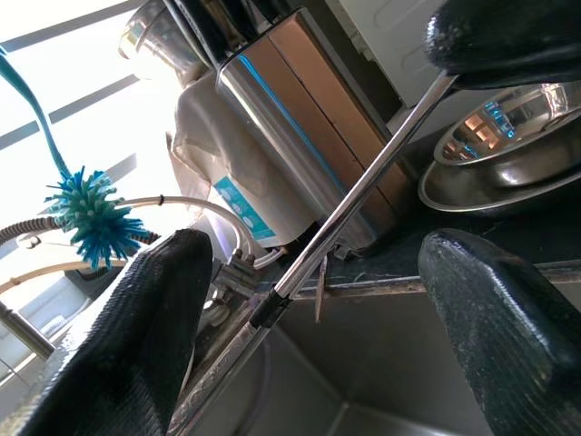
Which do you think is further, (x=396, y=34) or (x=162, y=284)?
(x=396, y=34)

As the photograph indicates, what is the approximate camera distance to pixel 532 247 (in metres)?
0.237

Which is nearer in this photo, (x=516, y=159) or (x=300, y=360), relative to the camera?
(x=516, y=159)

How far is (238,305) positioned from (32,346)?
0.235 metres

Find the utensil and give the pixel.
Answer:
(342,213)

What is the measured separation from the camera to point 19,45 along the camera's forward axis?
485 mm

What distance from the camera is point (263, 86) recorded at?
0.339 meters

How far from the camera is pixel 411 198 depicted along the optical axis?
0.372 meters

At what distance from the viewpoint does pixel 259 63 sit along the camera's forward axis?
13.18 inches

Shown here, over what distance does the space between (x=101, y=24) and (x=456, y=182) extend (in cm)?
56.3

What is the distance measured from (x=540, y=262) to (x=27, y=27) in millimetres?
655

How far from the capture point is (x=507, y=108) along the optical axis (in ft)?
1.083

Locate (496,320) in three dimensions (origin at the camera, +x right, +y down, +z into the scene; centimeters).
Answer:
(3.7, 1.9, 6.7)

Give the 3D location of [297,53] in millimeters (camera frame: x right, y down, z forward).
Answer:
(3, -157, 342)

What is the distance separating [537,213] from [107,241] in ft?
1.093

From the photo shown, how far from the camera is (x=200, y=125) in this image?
438 millimetres

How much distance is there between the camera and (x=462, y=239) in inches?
3.25

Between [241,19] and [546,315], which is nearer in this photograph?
[546,315]
